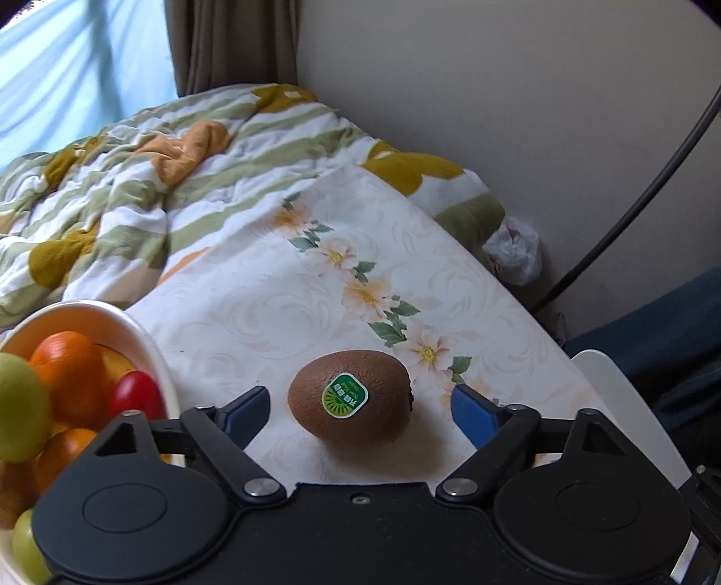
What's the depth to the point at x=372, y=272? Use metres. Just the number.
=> 0.239
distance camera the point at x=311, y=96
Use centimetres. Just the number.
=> 81.8
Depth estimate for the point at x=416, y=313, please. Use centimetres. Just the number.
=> 22.3
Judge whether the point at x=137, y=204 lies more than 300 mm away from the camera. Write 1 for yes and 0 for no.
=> 1
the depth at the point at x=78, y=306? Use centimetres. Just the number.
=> 15.6
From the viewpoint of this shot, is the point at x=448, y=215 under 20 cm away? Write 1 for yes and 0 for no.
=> 0
